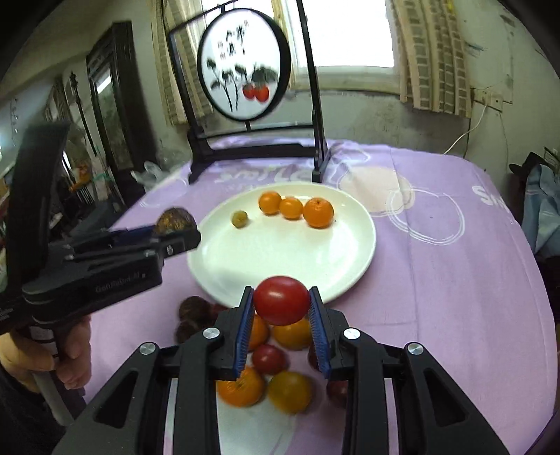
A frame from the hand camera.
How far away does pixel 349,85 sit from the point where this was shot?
78.5 centimeters.
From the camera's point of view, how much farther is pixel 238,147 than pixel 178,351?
45.4 centimeters.
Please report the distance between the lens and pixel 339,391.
13.7 centimeters.
